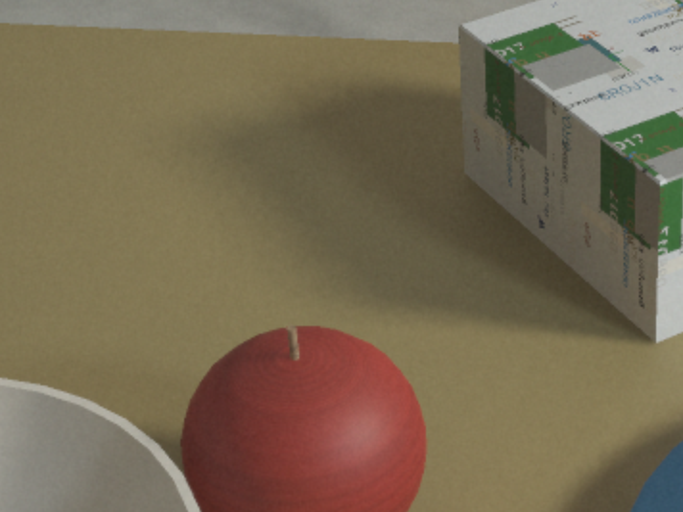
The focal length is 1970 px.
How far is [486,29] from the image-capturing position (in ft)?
2.271

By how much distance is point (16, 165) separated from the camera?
76.0cm

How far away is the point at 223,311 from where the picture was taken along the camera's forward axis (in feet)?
2.212

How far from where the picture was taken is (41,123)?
78.5 centimetres

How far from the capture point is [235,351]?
1.831ft
